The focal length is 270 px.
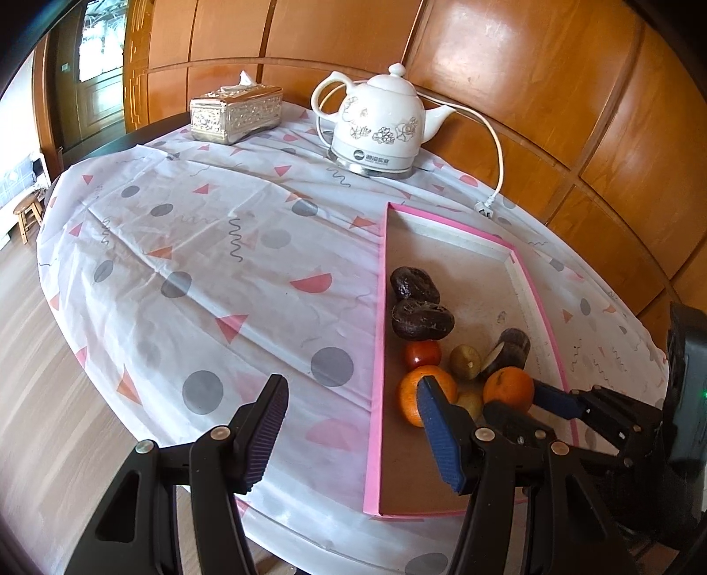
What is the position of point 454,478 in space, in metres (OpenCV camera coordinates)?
(0.030, 0.050, 0.064)

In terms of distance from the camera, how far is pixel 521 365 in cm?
18.3

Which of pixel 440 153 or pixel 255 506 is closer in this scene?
pixel 255 506

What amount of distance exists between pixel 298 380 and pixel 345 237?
0.166m

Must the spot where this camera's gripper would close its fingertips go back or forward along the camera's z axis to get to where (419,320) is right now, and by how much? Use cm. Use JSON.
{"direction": "forward", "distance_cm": 4.8}

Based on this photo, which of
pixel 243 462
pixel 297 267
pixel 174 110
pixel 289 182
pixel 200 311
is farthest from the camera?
pixel 174 110

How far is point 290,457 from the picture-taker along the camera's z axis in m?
0.146

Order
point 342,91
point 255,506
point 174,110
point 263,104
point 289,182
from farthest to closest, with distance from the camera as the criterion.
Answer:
point 174,110 > point 342,91 > point 263,104 > point 289,182 > point 255,506

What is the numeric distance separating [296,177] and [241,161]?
10.4 centimetres

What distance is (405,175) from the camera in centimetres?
42.3

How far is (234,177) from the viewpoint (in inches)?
12.43

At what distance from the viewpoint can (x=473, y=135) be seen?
0.400 meters

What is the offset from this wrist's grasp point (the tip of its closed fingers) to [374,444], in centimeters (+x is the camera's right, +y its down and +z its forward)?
(1.4, 4.4, 1.2)

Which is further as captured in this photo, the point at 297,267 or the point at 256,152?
the point at 256,152

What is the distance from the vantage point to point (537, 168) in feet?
1.227

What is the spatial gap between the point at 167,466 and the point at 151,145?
61.8 cm

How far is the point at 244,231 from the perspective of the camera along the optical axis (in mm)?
258

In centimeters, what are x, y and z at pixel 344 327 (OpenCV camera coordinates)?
(-0.5, 1.5, 21.3)

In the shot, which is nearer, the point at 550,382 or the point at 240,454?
the point at 240,454

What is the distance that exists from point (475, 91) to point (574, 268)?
383 mm

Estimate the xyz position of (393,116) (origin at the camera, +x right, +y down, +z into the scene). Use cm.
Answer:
(6.2, -27.9, 32.1)

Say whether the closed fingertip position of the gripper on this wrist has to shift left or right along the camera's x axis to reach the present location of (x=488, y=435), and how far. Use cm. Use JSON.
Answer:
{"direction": "right", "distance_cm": 4.4}

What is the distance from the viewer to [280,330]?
7.78 inches

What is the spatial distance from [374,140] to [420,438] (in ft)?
1.263

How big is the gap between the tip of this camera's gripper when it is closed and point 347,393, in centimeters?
5.4

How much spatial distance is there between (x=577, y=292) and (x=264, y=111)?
670 millimetres

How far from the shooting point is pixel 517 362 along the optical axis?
0.182m
